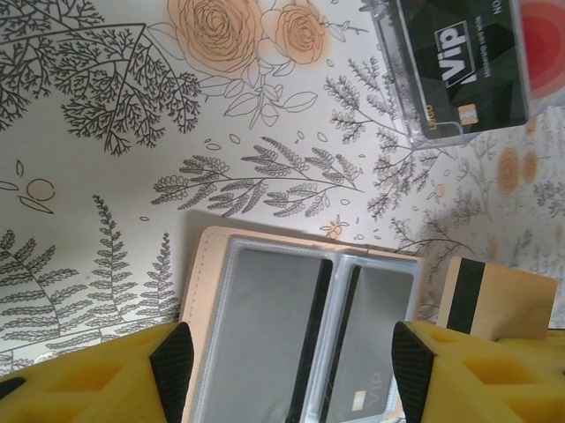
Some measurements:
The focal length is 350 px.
the wallet lateral side vs the fingertips: left
the card holder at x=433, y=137 side-to-side offset from the jaws (millimeters; positive means right): 88
the card holder distance to camera (millimeters): 210
Euclidean distance to the thin card from fingertips (millimeters): 160
the wallet along-axis offset from the jaw tips (millimeters): 40
